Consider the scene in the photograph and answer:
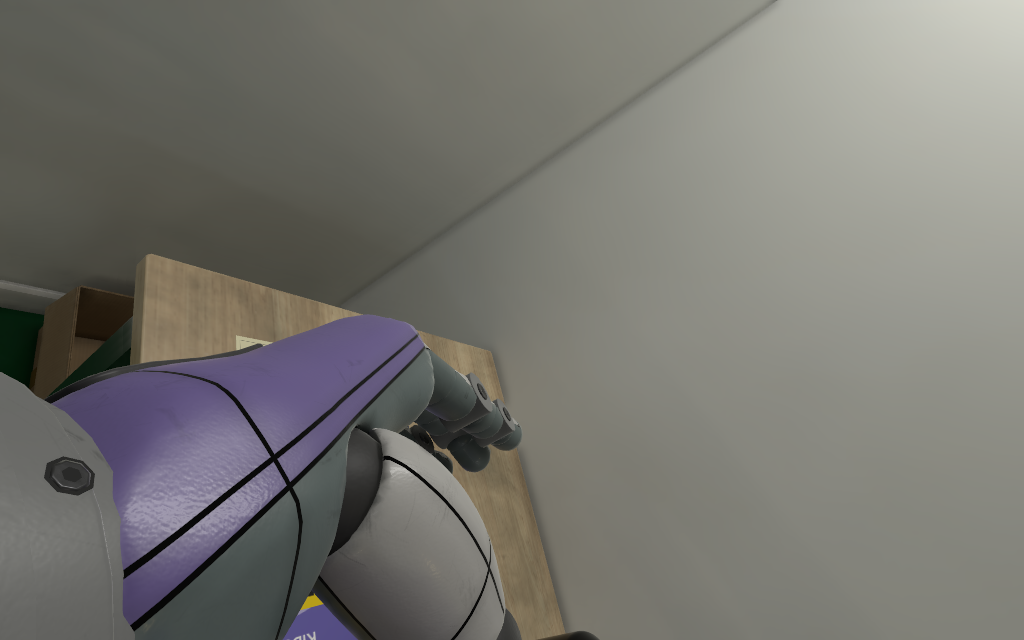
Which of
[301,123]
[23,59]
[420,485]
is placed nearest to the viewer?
[420,485]

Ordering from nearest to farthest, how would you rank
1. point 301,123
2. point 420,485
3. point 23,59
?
point 420,485
point 23,59
point 301,123

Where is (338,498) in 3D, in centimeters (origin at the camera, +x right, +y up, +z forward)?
(-2.6, -2.6, 7.5)

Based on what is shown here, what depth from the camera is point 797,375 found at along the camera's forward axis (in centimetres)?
87.8

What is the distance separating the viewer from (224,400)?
67mm

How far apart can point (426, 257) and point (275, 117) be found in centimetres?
56.7

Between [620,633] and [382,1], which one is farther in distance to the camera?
[620,633]

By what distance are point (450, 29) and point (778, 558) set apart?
106.9 centimetres

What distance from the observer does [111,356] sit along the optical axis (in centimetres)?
73.9

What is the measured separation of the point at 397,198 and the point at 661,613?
1061 mm

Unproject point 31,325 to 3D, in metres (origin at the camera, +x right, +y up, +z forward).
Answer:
(-1.194, -0.014, 1.269)

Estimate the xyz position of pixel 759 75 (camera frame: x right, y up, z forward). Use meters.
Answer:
(0.501, 0.495, 1.033)

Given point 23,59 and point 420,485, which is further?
point 23,59

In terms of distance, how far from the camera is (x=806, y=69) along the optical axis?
983 mm

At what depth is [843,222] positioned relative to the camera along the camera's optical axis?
890 millimetres

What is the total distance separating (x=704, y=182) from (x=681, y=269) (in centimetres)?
18.8

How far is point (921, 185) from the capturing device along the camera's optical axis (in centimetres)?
83.8

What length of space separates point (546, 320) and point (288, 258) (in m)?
0.725

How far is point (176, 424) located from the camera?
0.198ft

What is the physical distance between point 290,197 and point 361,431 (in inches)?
48.47

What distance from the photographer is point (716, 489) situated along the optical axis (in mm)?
910

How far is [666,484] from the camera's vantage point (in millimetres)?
960
